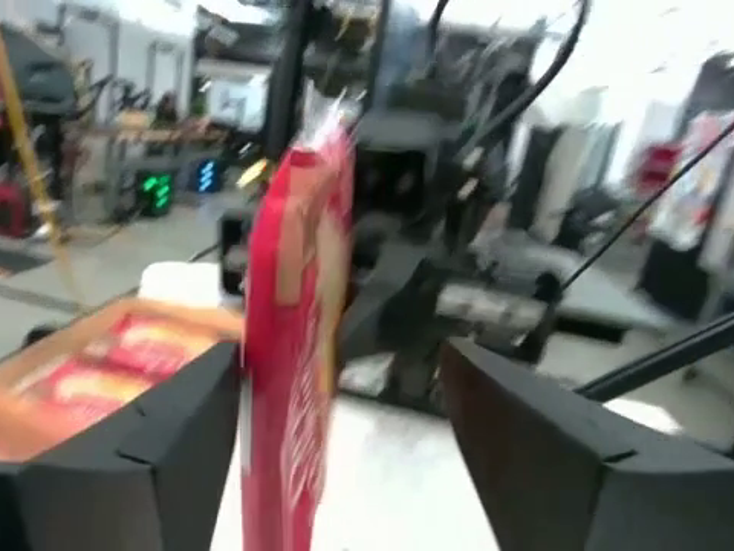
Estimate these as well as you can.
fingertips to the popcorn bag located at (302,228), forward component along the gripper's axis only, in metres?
around 0.01 m
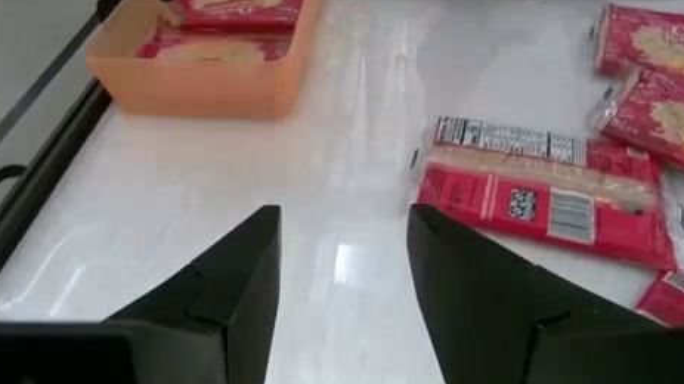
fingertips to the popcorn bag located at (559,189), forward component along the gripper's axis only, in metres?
around 0.20 m
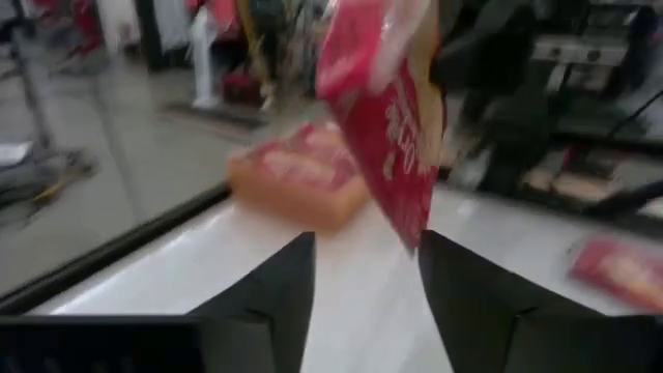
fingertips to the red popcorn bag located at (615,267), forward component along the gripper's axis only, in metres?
around 0.23 m
